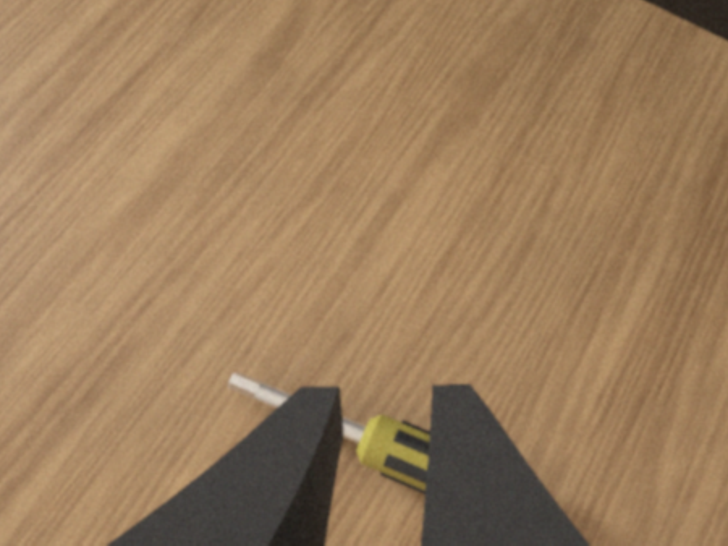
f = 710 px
Question: How far left or right should I steer the arm to line up with the spot at 97,428? Measure in cm. Number only. Use signs: + is left.
Answer: 10.8

Question: Would the spot at 97,428 remain out ahead of the end effector after it moves 17 cm forward? Return a boolean.
Answer: False

Question: how far is the spot at 97,428 off the gripper line vertically in the hand cam
Measure in cm. Number only. Count down as positive.
Answer: 8.3

Question: How far left/right must the TCP travel to sit in line with the spot at 86,355? Measure in cm. Number only. Use signs: + is left.
Answer: 11.6

Question: Looking at the gripper, is the spot at 657,89 off to its left or its right?
Answer: right

Question: how far forward must the claw go to be level with the spot at 657,89
Measure in cm. Number only.
Answer: 22.3

Question: What's the along-axis gap between the gripper tips and the spot at 86,355? Measure in cm. Number only.
Answer: 12.6

